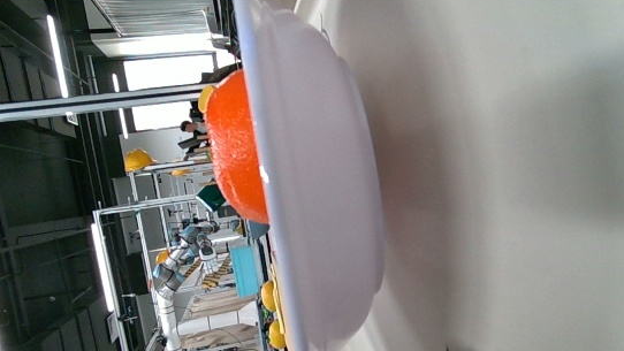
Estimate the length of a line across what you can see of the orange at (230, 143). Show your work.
Real span ≈ 5.5 cm
Edges: (221, 83), (243, 217)
Span in pixels = sqrt((243 - 221)^2 + (217 - 83)^2) = 136 px
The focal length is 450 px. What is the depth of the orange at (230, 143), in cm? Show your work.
Distance from the camera = focal length * real span / span in pixels = 450 * 5.5 / 136 = 18.2 cm
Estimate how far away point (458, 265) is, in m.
0.152
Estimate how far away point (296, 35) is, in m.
0.136
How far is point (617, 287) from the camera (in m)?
0.087
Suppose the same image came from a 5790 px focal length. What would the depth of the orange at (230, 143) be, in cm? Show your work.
Distance from the camera = focal length * real span / span in pixels = 5790 * 5.5 / 136 = 234.2 cm
